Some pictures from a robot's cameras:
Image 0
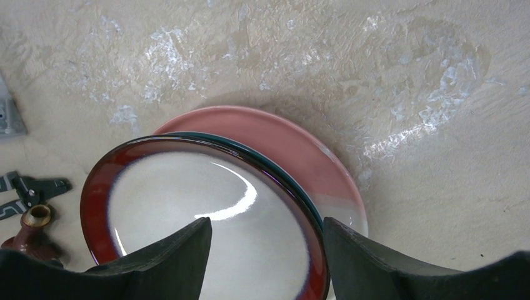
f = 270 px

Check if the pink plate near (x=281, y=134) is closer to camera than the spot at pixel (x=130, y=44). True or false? True.
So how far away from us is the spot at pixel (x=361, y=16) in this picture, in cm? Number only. 18
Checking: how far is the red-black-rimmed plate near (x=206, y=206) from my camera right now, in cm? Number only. 20
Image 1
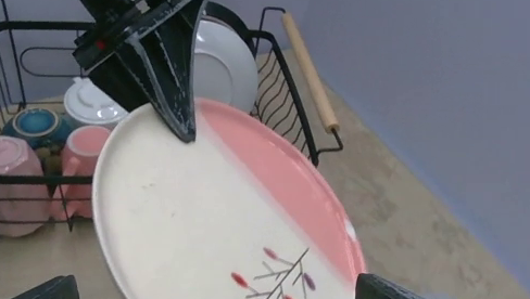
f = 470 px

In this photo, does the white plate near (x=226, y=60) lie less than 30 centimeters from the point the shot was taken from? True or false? False.
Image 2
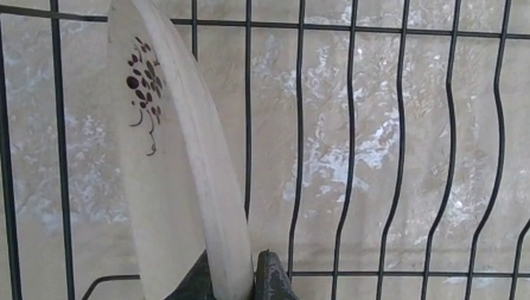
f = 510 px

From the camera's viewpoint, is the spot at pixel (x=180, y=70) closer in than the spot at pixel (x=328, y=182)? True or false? True.
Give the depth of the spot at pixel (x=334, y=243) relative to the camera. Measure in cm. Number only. 30
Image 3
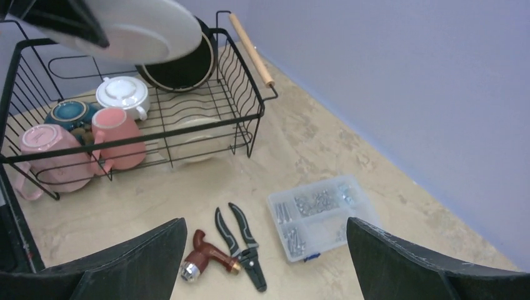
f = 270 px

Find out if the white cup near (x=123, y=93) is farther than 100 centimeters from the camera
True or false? False.
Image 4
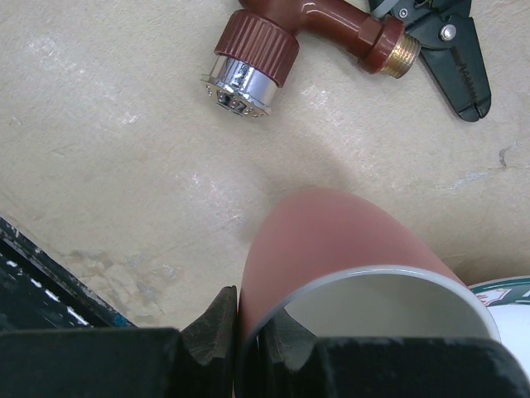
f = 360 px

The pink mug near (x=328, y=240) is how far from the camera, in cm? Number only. 11
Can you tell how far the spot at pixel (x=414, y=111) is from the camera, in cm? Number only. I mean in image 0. 20
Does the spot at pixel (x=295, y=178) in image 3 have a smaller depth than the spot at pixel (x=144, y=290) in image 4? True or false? False.
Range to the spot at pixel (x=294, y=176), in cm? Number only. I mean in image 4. 22
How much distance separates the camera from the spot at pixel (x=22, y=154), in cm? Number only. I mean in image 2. 28
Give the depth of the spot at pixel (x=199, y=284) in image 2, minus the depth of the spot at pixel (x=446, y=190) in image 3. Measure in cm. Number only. -51
